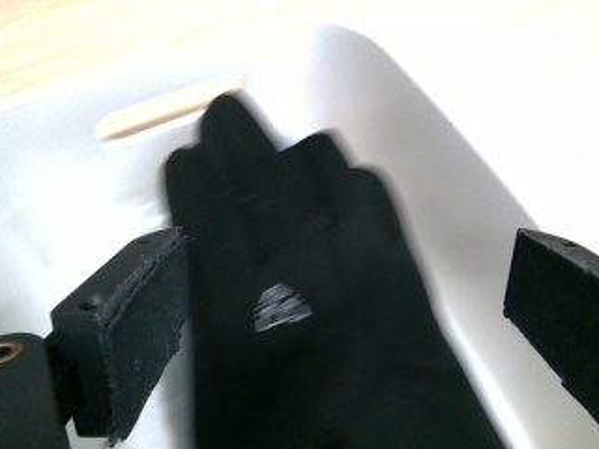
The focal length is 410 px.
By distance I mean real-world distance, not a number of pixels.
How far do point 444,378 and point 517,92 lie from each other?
23.8 cm

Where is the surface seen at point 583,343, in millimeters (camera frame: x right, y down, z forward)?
(53, 22, 73)

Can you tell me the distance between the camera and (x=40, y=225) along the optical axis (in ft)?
0.706

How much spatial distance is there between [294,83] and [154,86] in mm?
77

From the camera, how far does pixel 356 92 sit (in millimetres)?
222

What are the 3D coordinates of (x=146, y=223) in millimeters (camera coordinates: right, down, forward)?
(-89, -1, 240)

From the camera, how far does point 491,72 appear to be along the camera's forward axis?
32.5cm

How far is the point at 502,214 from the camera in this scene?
180mm

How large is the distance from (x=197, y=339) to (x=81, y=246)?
8.7 cm

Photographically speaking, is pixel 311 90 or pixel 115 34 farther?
pixel 115 34

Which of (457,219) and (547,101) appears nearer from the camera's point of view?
(457,219)

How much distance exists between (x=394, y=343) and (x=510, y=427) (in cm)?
7.6

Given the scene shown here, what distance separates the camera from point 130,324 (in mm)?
70

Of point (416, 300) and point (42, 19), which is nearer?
point (416, 300)

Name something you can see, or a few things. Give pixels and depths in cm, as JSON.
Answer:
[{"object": "glove", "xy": [291, 260], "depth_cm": 22.7}]

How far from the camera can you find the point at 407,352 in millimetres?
215

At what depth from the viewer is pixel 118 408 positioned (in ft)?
0.222

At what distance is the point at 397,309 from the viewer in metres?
0.224
